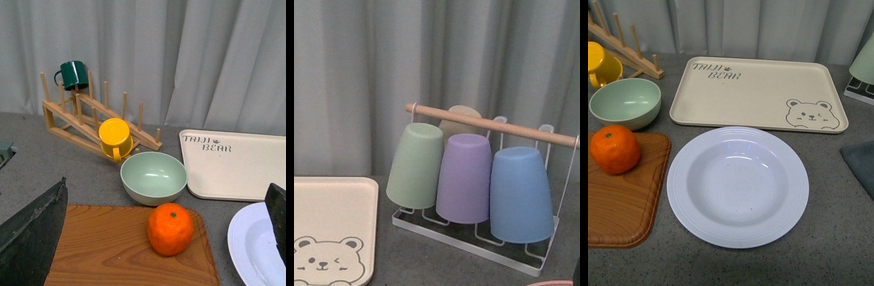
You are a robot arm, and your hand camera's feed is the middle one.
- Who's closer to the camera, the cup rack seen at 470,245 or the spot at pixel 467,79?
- The cup rack seen at 470,245
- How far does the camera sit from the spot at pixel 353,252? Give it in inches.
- Roughly 20.4 inches
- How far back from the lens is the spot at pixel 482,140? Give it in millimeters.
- Roughly 497 millimeters
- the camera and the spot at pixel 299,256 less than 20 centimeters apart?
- Nope
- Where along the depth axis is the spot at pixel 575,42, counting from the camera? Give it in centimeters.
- Roughly 69.7 centimeters
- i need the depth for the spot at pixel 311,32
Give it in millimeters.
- Roughly 593 millimeters
